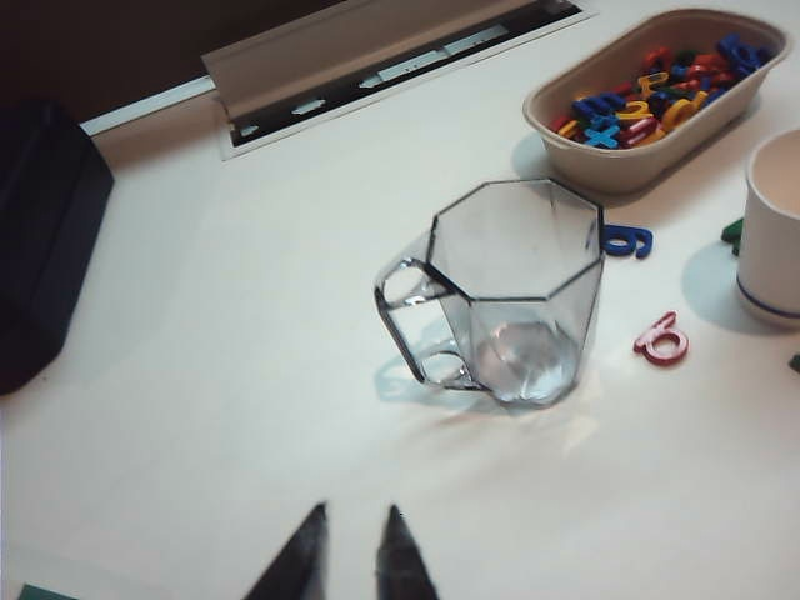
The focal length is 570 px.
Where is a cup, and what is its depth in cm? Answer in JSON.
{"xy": [504, 271], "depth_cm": 31.3}
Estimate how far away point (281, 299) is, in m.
0.404
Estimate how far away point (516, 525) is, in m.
0.270
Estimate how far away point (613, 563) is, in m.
0.251
